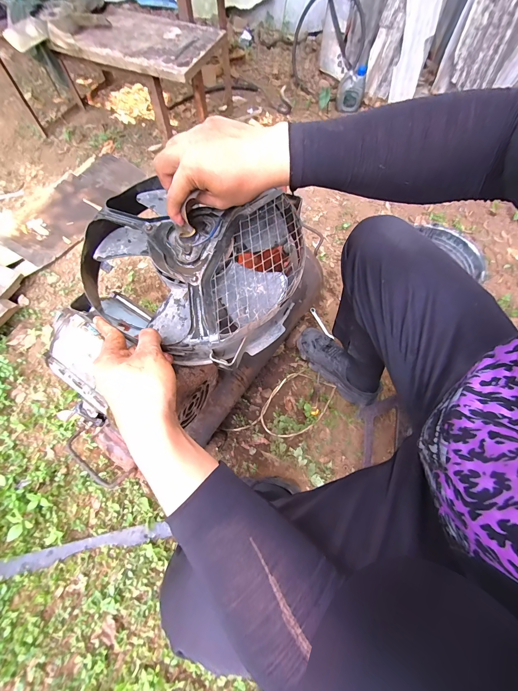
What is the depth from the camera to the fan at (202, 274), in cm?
37.3
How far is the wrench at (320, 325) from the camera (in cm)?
99.6
